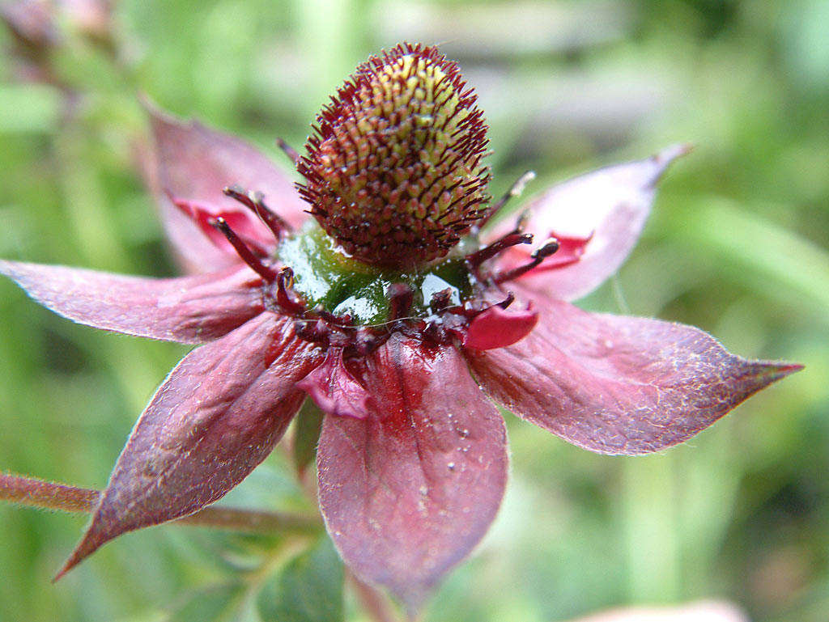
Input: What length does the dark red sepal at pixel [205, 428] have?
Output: 0.5 inches
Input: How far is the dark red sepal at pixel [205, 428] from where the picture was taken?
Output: 1.6 inches
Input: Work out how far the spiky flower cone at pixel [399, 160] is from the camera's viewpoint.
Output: 1.7 inches
